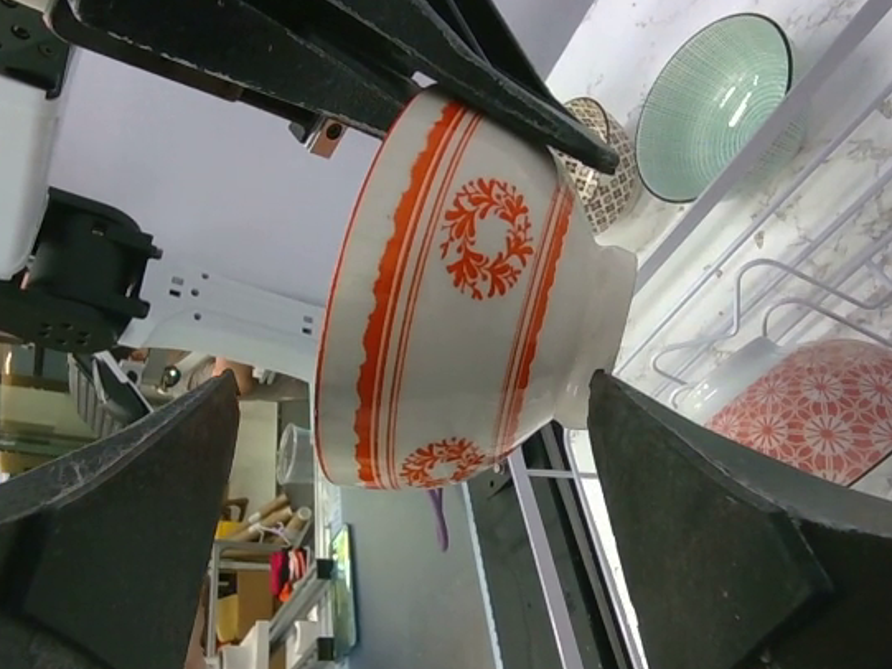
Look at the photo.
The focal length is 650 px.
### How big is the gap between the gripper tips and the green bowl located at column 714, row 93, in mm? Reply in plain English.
Distance from the claw tips to the green bowl located at column 714, row 93 is estimated at 362 millimetres.

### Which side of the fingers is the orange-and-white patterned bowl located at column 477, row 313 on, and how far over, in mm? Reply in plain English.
The lateral shift required before the jaws line up with the orange-and-white patterned bowl located at column 477, row 313 is 14 millimetres to the right.

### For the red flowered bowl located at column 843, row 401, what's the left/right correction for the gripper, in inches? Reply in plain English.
The side offset from the fingertips to the red flowered bowl located at column 843, row 401 works out to 5.8 inches to the right.

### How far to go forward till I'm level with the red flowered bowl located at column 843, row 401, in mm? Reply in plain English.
The forward distance from the fingertips along the approach axis to the red flowered bowl located at column 843, row 401 is 33 millimetres.

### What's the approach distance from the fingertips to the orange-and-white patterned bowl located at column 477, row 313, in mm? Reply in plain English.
To be level with the orange-and-white patterned bowl located at column 477, row 313, the gripper must still advance 7 millimetres.

